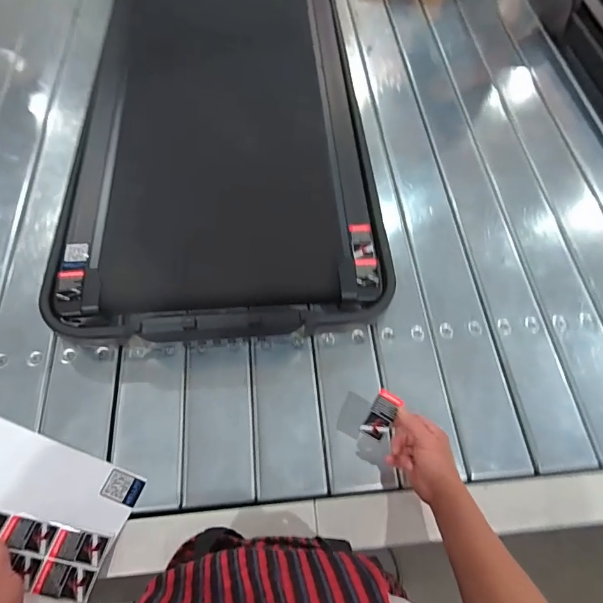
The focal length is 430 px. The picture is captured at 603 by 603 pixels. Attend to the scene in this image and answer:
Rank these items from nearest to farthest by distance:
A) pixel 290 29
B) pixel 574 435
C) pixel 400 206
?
pixel 574 435, pixel 400 206, pixel 290 29

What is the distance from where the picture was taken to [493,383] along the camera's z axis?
68.0 cm

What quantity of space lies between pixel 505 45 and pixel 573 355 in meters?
0.907

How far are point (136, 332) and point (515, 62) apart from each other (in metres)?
1.152

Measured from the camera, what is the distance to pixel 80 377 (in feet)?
2.136

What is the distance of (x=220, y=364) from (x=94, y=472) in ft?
0.732

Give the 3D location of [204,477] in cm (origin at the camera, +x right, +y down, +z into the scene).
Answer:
(-13.5, 24.4, 59.0)

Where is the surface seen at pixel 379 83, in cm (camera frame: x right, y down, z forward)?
(18.8, -52.4, 103.8)

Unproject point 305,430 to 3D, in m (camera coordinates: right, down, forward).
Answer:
(0.006, 0.190, 0.626)

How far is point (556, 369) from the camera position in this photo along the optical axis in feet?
2.269

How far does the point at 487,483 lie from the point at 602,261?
485 millimetres

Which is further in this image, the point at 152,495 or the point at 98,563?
the point at 152,495

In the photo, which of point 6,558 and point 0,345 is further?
point 0,345

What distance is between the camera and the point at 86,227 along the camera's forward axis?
70.8 centimetres

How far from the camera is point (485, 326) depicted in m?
0.721

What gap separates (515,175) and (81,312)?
0.907 metres

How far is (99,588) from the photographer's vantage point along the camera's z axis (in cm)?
51.3

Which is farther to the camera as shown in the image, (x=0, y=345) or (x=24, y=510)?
(x=0, y=345)

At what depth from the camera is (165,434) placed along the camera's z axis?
0.616 m

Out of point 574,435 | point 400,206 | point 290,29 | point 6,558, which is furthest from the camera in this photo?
point 290,29

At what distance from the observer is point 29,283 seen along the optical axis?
727mm

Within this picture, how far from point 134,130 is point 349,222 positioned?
0.449m

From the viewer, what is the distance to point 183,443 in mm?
610
